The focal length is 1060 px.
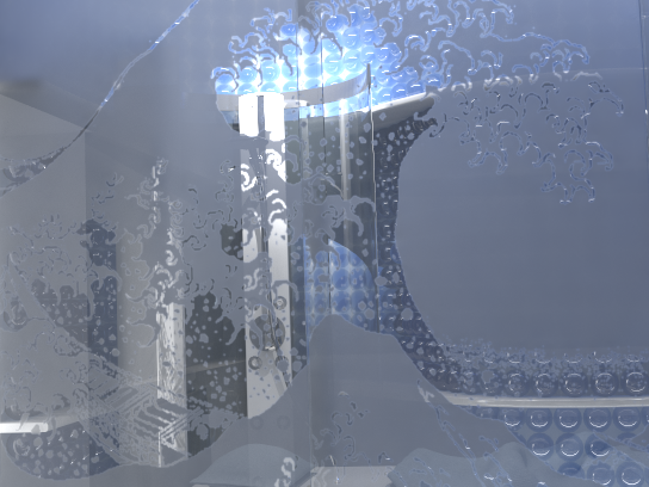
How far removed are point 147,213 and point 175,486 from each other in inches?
34.3

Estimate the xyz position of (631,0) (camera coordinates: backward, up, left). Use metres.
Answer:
(-3.25, 0.75, -0.95)

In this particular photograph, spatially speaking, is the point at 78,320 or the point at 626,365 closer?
the point at 626,365

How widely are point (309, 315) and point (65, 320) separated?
0.80m

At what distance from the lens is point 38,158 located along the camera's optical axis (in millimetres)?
3474

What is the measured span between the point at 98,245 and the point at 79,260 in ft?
0.26

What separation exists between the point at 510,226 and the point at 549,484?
0.78m

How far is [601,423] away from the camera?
10.5ft

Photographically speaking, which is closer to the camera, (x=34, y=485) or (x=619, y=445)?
(x=619, y=445)

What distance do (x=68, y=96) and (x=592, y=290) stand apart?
1.79m

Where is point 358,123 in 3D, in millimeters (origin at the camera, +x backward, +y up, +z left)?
(-3331, 379, -107)

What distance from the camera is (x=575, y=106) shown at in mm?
3256

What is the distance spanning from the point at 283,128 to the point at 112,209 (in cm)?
62

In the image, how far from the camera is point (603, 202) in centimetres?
323

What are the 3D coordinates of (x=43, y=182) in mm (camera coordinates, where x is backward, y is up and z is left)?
(-3469, 203, 925)

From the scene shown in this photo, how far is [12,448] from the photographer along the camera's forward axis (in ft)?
11.3

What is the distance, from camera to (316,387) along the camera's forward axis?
3310 millimetres

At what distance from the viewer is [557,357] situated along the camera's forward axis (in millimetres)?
3228

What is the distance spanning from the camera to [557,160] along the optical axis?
3254mm

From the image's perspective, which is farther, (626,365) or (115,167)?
(115,167)

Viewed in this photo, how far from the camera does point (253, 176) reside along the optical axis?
133 inches
